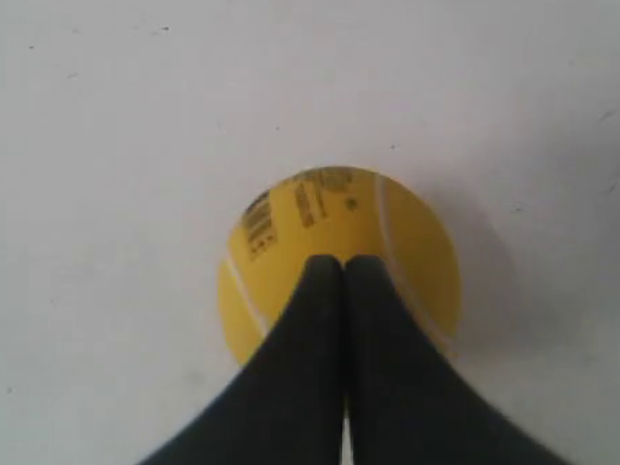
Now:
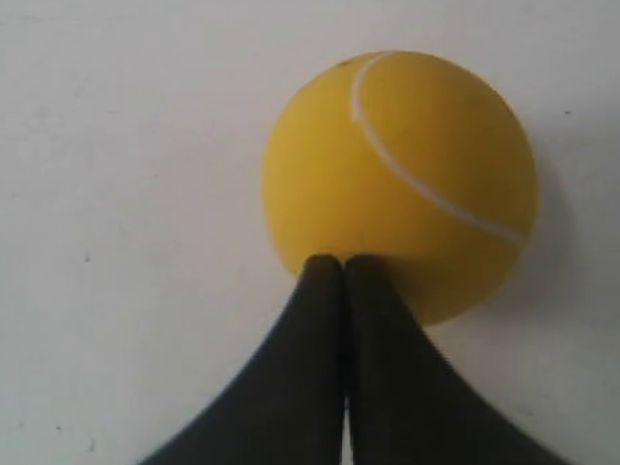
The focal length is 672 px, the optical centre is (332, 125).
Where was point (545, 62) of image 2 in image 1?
[367, 106]
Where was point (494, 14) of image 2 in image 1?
[318, 71]
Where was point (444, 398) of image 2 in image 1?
on the gripper
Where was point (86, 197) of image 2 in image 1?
out of view
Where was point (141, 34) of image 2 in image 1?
[10, 171]
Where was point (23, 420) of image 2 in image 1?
out of view
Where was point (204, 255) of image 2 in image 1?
[104, 365]
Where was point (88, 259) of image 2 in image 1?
[5, 395]
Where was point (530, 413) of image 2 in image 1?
hidden
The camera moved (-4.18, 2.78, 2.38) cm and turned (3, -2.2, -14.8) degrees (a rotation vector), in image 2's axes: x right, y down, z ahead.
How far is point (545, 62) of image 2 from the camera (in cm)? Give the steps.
Match in image 1: (367, 106)
Lens distortion: small
Without the rotation = (367, 106) rotated by (-3, 2.2, 14.8) degrees = (392, 154)
Parallax in x = 392 - 545 = -153 px
Pixels from centre = 392 - 332 = 60 px
Depth = (focal length * move right - pixels from centre * move ahead) / parallax = (672 * (-4.18) - 60 * 2.38) / (-153) = (-2808.96 - 142.8) / (-153) = -2951.76 / (-153) = 19.3 cm
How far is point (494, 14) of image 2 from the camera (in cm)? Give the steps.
Match in image 1: (318, 71)
Lens distortion: small
Without the rotation = (318, 71) rotated by (-3, 2.2, 14.8) degrees = (353, 107)
Parallax in x = 353 - 494 = -141 px
Pixels from centre = 353 - 332 = 21 px
Depth = (focal length * move right - pixels from centre * move ahead) / parallax = (672 * (-4.18) - 21 * 2.38) / (-141) = (-2808.96 - 49.98) / (-141) = -2858.94 / (-141) = 20.3 cm
